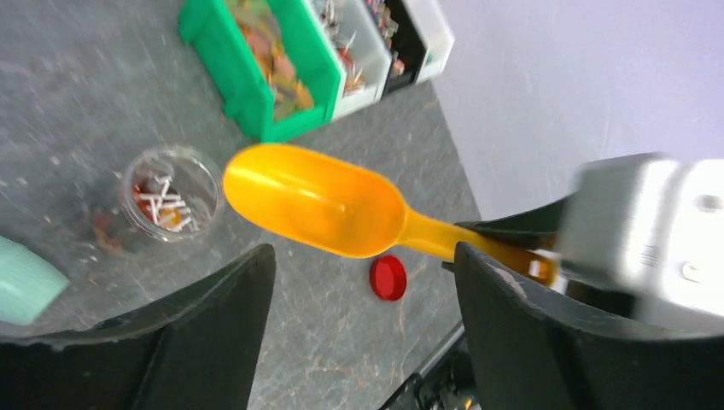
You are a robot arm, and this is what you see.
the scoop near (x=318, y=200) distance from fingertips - 10 cm
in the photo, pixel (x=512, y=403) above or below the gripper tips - Below
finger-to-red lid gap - 38 cm
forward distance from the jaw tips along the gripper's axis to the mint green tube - 3 cm
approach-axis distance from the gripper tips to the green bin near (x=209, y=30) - 29 cm
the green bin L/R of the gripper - Left
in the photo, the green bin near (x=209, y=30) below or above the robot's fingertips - Above
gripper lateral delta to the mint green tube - Left by 21 cm
